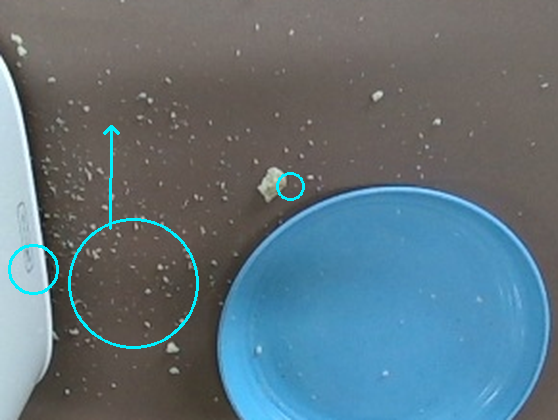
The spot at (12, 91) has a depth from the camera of 38.9 centimetres.
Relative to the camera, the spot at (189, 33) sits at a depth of 40.8 centimetres.
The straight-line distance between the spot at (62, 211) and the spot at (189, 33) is 12.3 centimetres.
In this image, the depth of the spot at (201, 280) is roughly 44.8 centimetres.
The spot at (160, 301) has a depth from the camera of 45.1 centimetres.
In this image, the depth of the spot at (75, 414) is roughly 47.1 centimetres.
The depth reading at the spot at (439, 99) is 42.6 centimetres.
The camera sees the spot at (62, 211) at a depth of 43.0 centimetres.
